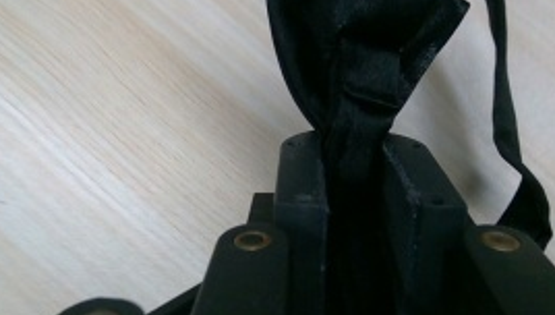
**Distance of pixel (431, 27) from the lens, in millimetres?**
It's roughly 84 millimetres from the lens.

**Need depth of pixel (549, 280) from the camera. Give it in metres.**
The camera is 0.061 metres from pixel (549, 280).

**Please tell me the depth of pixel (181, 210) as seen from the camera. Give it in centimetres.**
About 15.1 centimetres.

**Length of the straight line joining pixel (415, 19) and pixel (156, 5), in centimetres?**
Looks like 10.3 centimetres.

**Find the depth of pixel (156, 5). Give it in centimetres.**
Estimated at 15.7 centimetres.

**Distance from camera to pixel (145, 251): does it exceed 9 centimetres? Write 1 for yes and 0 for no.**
1

